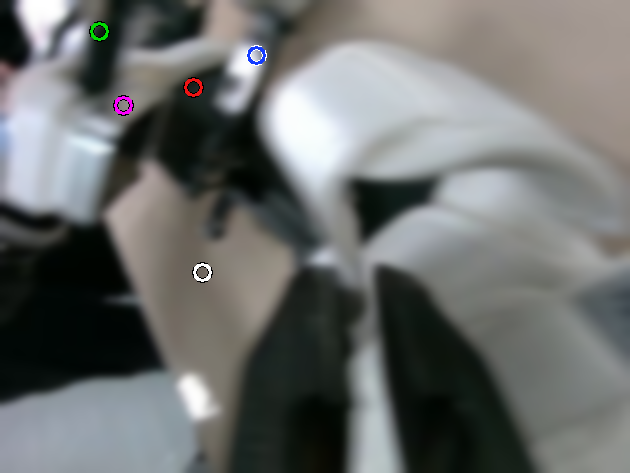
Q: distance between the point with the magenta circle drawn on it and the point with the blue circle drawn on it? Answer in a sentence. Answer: My estimate is 2.3in.
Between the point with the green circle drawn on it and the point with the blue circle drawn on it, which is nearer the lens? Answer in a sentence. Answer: The point with the green circle drawn on it is closest.
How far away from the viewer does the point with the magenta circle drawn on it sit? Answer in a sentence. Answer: It's 5.1in away.
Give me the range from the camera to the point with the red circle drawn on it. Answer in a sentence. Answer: That's 6.2in.
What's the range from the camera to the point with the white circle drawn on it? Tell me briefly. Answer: Close to 9.9in.
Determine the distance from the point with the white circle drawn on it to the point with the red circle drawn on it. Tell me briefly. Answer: Estimated: 5.0in.
